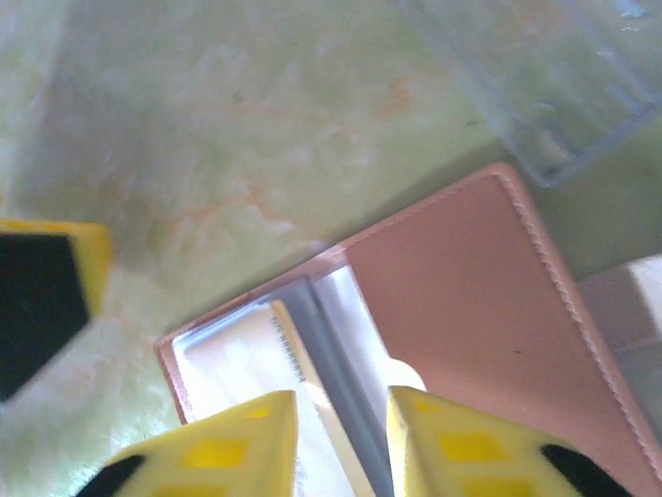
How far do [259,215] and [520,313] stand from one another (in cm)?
10.0

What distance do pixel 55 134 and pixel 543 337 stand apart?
243 millimetres

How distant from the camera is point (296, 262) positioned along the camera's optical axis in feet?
0.50

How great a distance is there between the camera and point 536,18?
0.12 metres

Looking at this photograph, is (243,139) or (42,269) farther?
(243,139)

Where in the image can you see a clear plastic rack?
[548,83]

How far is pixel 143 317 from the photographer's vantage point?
0.614 ft

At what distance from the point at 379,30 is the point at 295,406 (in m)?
0.12

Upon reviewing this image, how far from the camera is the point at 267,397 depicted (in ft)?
0.28

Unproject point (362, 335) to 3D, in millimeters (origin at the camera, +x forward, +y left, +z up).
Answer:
(143, -10, -31)

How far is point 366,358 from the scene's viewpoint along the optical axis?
143mm

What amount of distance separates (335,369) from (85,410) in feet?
0.49

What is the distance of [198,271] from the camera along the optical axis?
0.17 metres

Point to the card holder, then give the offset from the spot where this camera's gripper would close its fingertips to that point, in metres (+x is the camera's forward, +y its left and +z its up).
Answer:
(465, 280), offset (0.036, -0.040, 0.027)

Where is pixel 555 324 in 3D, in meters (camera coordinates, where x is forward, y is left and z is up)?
(0.119, -0.066, -0.022)

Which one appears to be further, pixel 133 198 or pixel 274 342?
pixel 133 198

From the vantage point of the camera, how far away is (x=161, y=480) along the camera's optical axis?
2.30 inches

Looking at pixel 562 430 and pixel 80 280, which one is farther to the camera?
pixel 80 280

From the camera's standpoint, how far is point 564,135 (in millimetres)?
116
